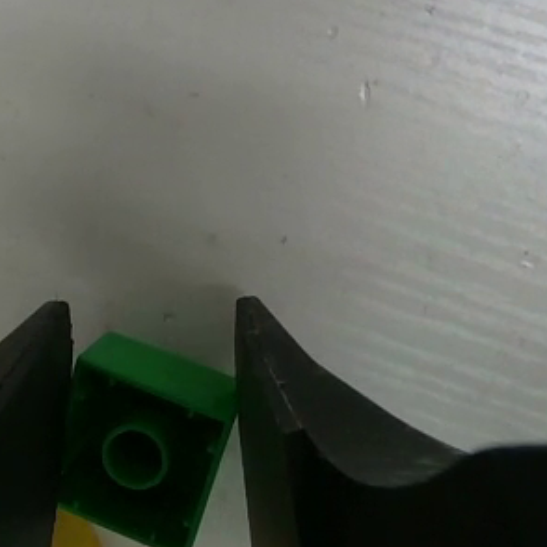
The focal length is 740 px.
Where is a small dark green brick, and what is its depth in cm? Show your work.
Location: (149, 412)
Endpoints: (109, 528), (168, 352)
Size in the image = √((168 - 109)² + (528 - 352)²) = 186 px
Real size ≈ 3.5 cm
Distance = focal length × real size / size in the image = 740 × 3.5 / 186 = 13.9 cm
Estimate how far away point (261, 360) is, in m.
0.106
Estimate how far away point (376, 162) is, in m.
0.144
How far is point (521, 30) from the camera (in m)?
0.135
